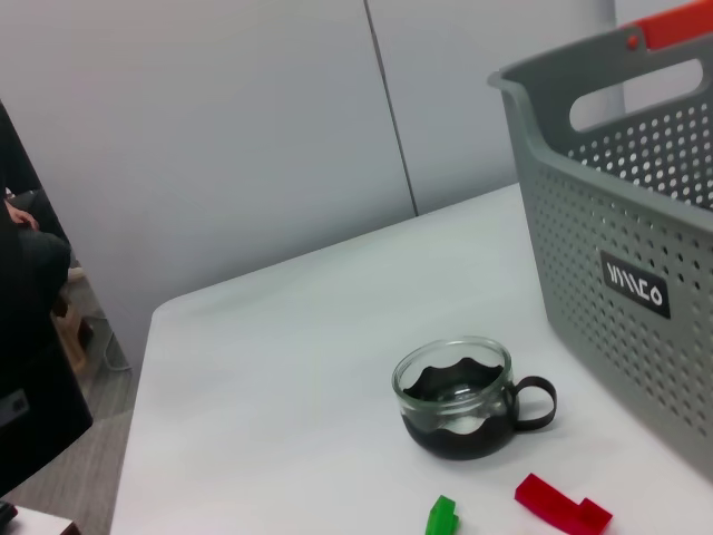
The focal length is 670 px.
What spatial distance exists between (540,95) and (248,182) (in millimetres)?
393

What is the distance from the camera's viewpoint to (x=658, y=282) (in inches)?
12.87

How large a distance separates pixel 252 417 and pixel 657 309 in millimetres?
311

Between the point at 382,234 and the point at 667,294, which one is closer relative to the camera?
the point at 667,294

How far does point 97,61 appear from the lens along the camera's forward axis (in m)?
0.69

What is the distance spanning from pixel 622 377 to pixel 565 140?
0.606 feet

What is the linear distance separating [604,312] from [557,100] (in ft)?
0.56

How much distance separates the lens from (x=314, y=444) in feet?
1.55

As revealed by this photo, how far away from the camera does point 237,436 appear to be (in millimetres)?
504

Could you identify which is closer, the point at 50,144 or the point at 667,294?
the point at 667,294

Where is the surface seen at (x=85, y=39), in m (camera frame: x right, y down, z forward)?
(-0.279, -0.233, 0.683)

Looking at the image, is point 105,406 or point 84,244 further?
point 105,406

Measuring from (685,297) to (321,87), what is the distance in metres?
0.53

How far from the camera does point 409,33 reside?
2.452ft

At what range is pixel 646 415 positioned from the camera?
0.39 meters

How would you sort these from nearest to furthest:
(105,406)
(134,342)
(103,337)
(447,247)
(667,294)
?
(667,294), (447,247), (134,342), (105,406), (103,337)

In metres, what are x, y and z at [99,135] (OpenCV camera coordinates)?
(-0.280, -0.145, 0.723)

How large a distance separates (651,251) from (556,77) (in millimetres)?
201

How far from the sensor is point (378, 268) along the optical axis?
704 mm

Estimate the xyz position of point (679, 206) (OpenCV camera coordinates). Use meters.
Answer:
(0.134, -0.028, 0.290)

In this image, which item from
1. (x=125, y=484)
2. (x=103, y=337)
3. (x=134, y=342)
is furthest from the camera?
(x=103, y=337)

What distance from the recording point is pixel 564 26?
2.558ft

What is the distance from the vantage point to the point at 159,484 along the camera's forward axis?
47.8 centimetres
